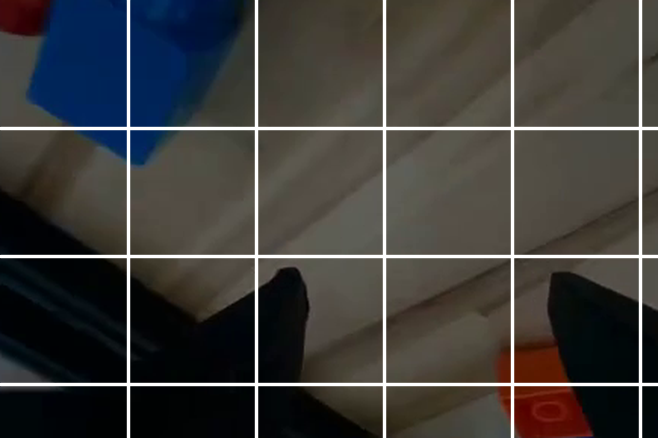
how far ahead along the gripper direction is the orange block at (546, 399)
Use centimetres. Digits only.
4.8
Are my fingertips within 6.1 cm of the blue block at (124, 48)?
No
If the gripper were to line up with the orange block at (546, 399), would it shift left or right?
right
